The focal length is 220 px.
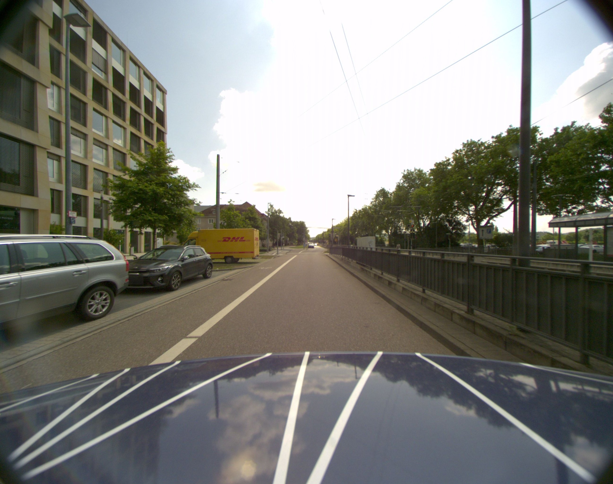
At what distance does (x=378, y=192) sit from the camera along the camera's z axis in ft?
236

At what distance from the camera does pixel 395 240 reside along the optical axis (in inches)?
2636

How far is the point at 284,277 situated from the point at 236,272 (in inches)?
152

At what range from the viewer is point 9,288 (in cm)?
327

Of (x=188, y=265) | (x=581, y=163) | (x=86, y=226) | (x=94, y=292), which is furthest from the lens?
(x=86, y=226)

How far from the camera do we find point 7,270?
132 inches

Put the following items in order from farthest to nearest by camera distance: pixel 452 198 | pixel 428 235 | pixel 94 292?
pixel 428 235 → pixel 452 198 → pixel 94 292

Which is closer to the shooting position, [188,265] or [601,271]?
[188,265]

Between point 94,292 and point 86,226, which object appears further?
point 86,226

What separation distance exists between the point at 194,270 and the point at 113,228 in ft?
99.1

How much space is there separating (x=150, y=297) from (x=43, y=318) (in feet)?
11.5

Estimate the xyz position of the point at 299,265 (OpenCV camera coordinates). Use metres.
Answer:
(-0.62, 1.58, 15.72)

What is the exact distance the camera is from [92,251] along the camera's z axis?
4.69 metres

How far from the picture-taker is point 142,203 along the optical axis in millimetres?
11688

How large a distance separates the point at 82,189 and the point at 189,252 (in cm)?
2800

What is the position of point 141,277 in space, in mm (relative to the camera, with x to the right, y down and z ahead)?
(-5081, 1015, 6587)

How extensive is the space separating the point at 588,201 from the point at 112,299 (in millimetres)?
36939

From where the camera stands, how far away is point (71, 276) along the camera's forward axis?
409 centimetres

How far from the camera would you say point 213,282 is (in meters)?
9.72

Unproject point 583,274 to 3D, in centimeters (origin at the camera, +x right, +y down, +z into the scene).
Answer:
(1345, 146, 1052)

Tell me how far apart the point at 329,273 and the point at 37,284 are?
10144mm

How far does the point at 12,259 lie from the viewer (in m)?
3.44

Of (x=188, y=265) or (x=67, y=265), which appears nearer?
(x=67, y=265)
